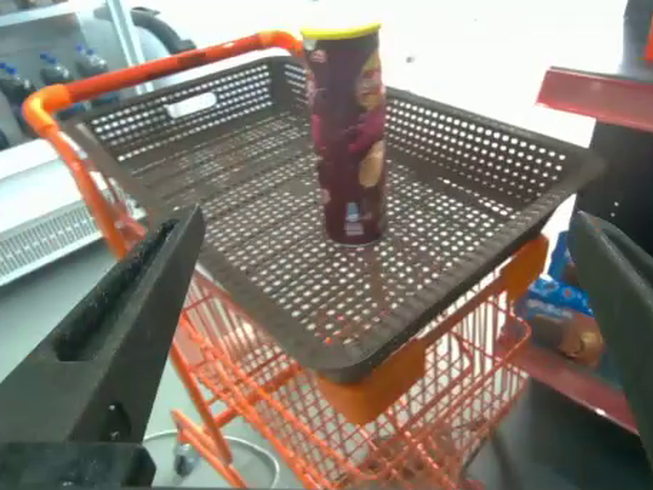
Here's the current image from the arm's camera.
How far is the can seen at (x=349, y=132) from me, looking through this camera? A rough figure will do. 38 cm
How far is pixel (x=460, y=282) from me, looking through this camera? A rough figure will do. 32 cm
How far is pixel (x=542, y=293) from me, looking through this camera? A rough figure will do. 65 cm
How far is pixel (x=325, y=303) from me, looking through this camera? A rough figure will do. 42 cm
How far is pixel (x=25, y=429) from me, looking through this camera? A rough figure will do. 7 cm
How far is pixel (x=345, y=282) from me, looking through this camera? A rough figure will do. 43 cm
